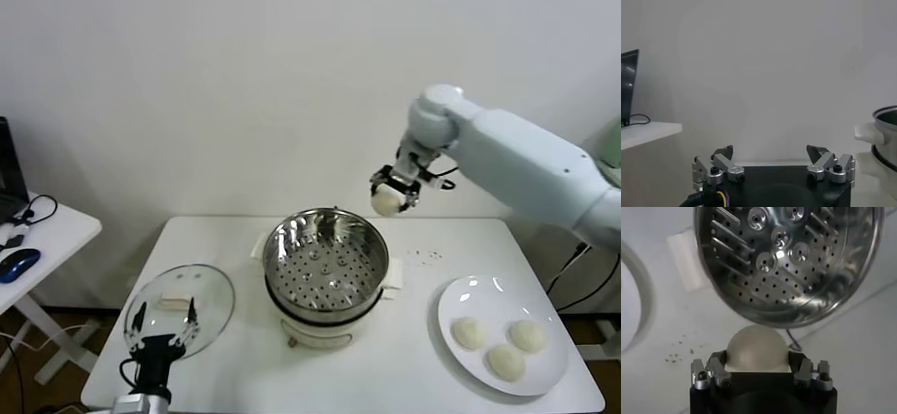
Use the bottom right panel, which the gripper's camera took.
- distance between point (x=716, y=221) and the steamer seen at (x=792, y=258): 14.7 cm
- range point (x=894, y=346) to point (x=870, y=240): 58.6 cm
- sensor-to-point (x=845, y=234) distance: 35.2 cm
- the steamer seen at (x=792, y=258) depth estimate: 34.6 cm
